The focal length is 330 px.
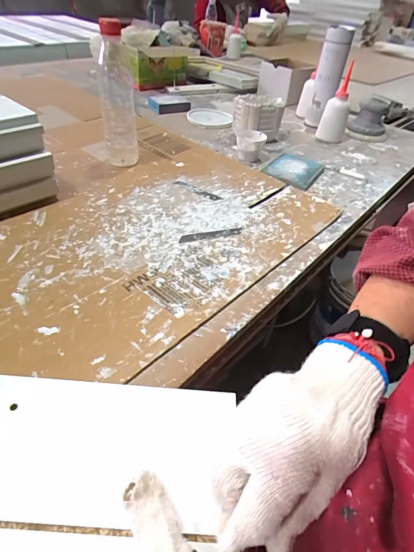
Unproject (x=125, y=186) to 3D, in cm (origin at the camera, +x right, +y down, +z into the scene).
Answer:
(-14.2, -15.6, 58.3)

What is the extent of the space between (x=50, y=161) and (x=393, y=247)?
1.527ft

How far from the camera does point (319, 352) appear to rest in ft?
0.845

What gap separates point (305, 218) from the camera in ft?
1.795

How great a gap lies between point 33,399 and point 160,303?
158 mm

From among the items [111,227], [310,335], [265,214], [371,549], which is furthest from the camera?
[310,335]

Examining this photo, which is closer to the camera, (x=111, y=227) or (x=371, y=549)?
(x=371, y=549)

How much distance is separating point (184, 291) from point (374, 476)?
0.833 ft

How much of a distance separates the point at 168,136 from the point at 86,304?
51.9cm

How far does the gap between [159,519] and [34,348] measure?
0.201m

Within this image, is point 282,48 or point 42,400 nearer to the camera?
point 42,400

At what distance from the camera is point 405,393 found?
209 millimetres

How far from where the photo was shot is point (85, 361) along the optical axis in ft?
1.065

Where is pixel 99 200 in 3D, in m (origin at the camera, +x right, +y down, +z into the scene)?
(-0.176, -0.124, 0.545)

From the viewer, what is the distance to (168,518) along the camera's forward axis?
0.697 feet

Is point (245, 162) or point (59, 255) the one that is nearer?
point (59, 255)

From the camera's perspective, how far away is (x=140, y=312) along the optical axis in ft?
1.228

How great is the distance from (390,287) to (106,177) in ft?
1.648

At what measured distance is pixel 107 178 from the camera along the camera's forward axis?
0.599 meters

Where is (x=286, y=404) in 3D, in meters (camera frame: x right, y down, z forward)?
(0.049, 0.079, 0.205)

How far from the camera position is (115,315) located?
369mm

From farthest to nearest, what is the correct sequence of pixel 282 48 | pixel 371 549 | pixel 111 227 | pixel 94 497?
pixel 282 48, pixel 111 227, pixel 94 497, pixel 371 549

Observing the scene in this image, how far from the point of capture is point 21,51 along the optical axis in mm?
1740
